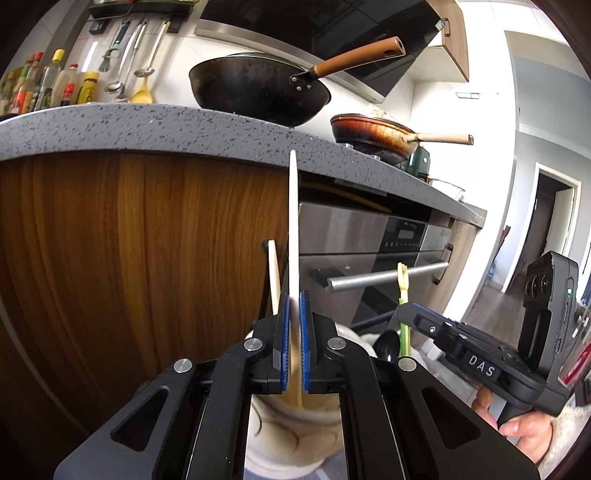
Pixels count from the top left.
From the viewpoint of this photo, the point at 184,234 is 231 mm away.
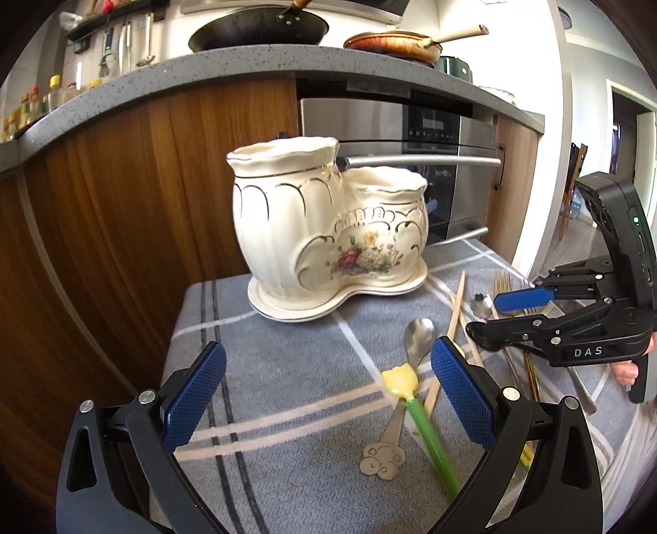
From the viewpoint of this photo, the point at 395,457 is 124 mm away.
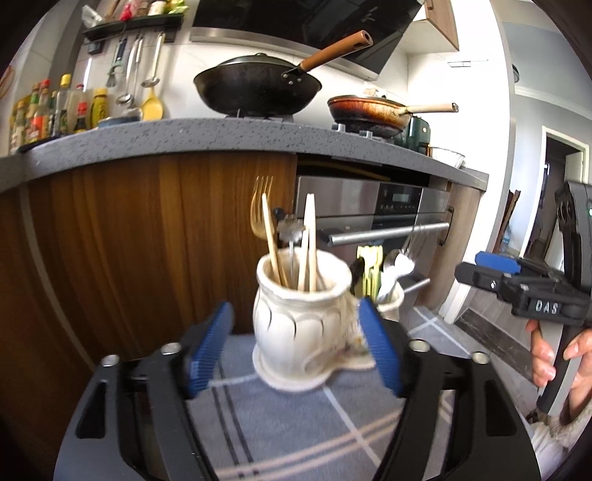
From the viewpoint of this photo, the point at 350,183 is 425 mm away.
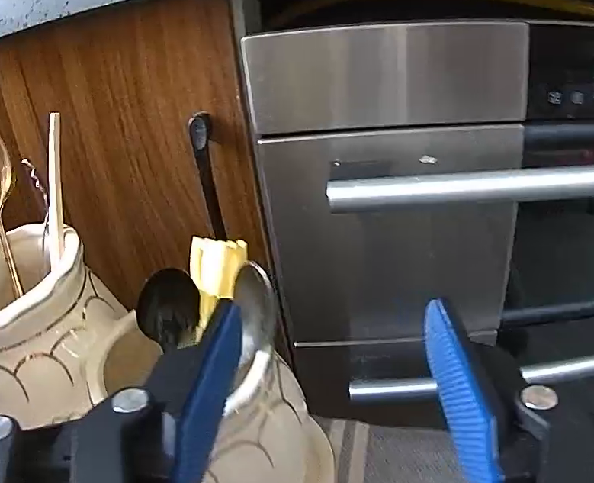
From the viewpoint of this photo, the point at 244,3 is 298 mm away.
